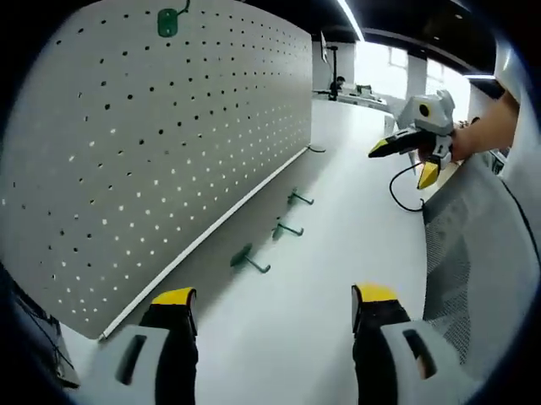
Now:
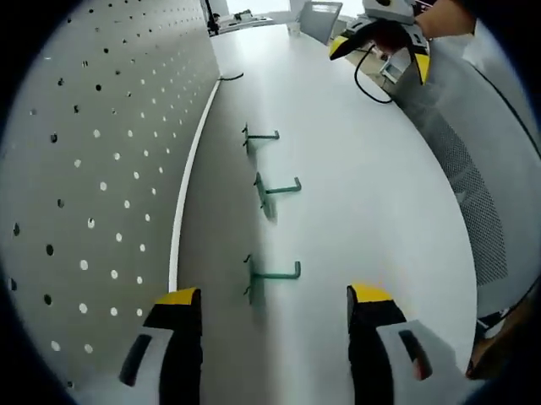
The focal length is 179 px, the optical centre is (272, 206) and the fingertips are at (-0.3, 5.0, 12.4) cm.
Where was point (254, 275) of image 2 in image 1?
[245, 256]
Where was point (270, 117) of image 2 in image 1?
[317, 189]
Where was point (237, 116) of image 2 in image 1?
[297, 180]
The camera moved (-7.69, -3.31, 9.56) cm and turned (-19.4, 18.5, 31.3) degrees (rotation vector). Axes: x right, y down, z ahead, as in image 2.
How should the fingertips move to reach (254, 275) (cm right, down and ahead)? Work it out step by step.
Match in image 1: (245, 256)
Lens distortion: small
Corrected for the turn = (245, 256) rotated by (19.4, -18.5, -31.3) degrees = (202, 221)
Disparity in y = 221 - 275 = -54 px
Pixels from centre = 221 - 206 = 15 px
Depth = (focal length × move down - pixels from centre × move ahead) / disparity = (179 × (-3.31) - 15 × 9.56) / (-54) = (-592.49 - 143.4) / (-54) = -735.89 / (-54) = 13.6 cm
Right of the camera ≈ -1.4 cm
Down from the camera ≈ 5.5 cm
Offset = (right, down, depth) - fingertips = (-1.4, 5.5, 13.6) - (-0.3, 5.0, 12.4) = (-1.1, 0.5, 1.2) cm
Would closing now pinch that exact spot? maybe
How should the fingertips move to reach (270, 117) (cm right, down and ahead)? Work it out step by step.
Match in image 1: (317, 189)
Lens distortion: small
Corrected for the turn = (317, 189) rotated by (19.4, -18.5, -31.3) degrees = (228, 119)
Disparity in x = 228 - 270 = -42 px
Pixels from centre = 228 - 272 = -44 px
Depth = (focal length × move right - pixels from centre × move ahead) / disparity = (179 × (-7.69) - (-44) × 9.56) / (-42) = (-1376.51 - (-420.64)) / (-42) = -955.87 / (-42) = 22.8 cm
Right of the camera ≈ -0.3 cm
Down from the camera ≈ -12.4 cm
Offset = (right, down, depth) - fingertips = (-0.3, -12.4, 22.8) - (-0.3, 5.0, 12.4) = (0.0, -17.4, 10.4) cm
Would closing now pinch that exact spot? no
